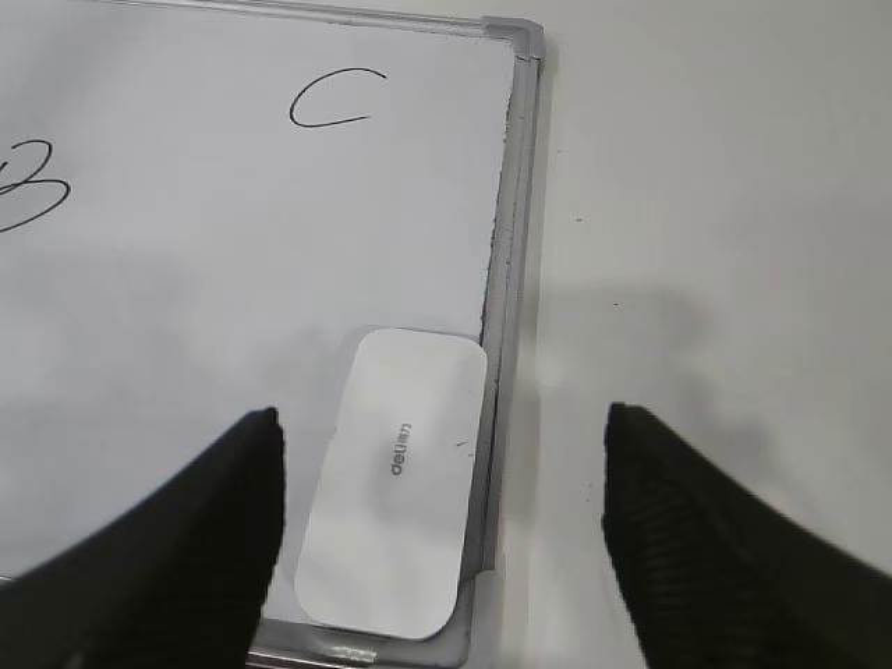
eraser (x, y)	[395, 481]
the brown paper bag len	Not found
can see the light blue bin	No
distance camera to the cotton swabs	Not found
